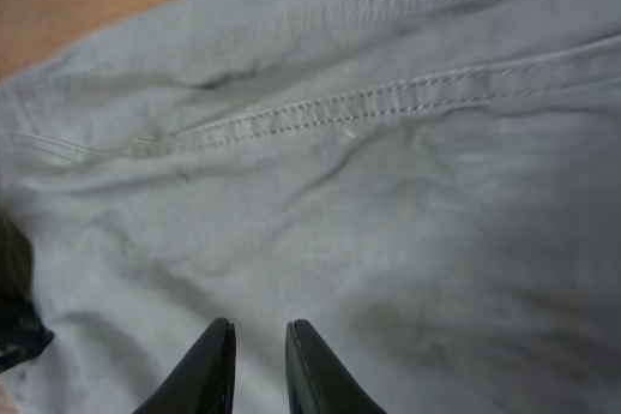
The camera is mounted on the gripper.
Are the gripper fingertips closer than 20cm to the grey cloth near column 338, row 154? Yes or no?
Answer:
yes
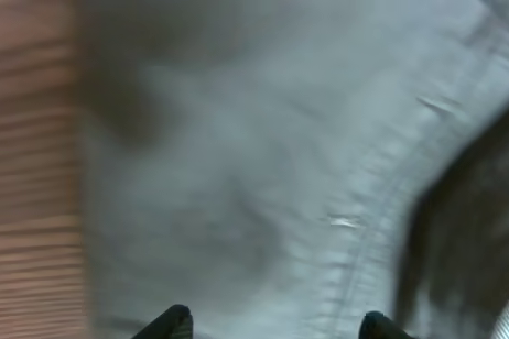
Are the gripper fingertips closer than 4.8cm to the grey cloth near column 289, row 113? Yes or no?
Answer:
no
